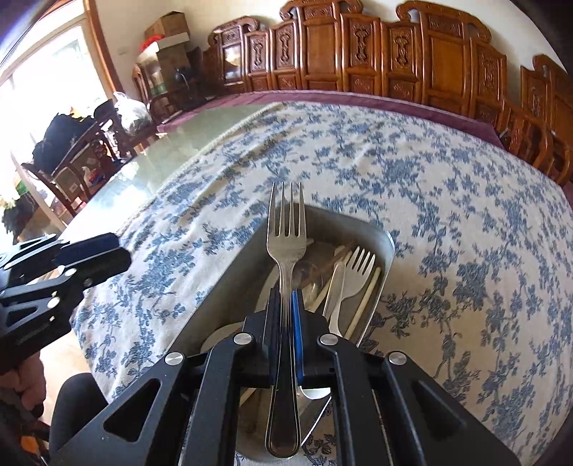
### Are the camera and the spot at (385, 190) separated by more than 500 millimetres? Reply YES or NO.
NO

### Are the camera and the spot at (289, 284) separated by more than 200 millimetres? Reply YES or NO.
NO

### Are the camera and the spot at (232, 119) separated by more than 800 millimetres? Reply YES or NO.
NO

